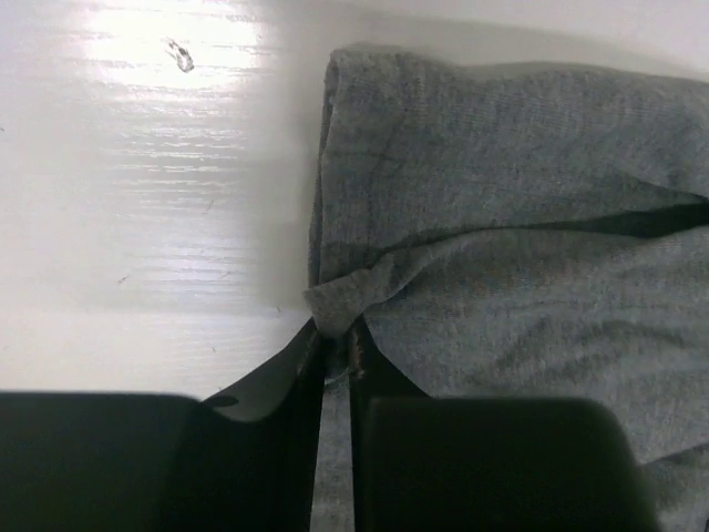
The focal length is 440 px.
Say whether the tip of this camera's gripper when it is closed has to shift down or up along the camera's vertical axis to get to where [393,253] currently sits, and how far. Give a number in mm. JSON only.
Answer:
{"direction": "up", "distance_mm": 22}

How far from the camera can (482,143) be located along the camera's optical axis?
12.7 centimetres

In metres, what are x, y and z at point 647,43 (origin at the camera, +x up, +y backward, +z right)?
(0.062, -0.119, 0.081)

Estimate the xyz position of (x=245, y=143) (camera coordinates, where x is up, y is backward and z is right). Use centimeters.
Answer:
(3.5, -12.2, -3.1)

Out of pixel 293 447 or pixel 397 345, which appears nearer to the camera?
pixel 293 447

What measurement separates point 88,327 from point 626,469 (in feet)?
0.522

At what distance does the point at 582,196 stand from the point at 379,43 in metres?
0.081

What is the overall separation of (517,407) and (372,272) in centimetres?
10.9

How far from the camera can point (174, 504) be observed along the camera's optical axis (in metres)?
0.033

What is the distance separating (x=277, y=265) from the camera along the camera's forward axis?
14.2 centimetres

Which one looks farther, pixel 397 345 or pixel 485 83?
pixel 397 345

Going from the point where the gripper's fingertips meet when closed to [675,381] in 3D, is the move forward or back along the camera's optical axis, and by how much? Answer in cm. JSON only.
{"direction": "forward", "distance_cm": 2.7}

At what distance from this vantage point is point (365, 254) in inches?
5.57

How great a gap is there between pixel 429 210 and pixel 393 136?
0.087 ft

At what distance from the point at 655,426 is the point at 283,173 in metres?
0.188

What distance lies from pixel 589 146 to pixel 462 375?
0.090 meters

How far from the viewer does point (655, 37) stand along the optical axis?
0.118 meters

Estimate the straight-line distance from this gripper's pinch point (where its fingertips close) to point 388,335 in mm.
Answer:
20

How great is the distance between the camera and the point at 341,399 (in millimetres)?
149

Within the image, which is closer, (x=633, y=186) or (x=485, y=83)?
(x=485, y=83)

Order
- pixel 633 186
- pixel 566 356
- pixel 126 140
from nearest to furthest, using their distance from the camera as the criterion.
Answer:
pixel 126 140 → pixel 633 186 → pixel 566 356

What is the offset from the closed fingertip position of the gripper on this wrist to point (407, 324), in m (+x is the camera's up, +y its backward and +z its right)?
(-0.003, -0.003, 0.025)

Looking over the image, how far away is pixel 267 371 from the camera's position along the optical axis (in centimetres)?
9.2

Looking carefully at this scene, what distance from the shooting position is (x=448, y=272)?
14.6 cm

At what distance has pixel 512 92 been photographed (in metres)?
0.120

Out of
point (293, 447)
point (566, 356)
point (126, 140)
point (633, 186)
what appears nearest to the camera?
point (293, 447)

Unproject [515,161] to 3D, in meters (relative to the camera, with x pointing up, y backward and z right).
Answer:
(0.033, -0.132, 0.049)
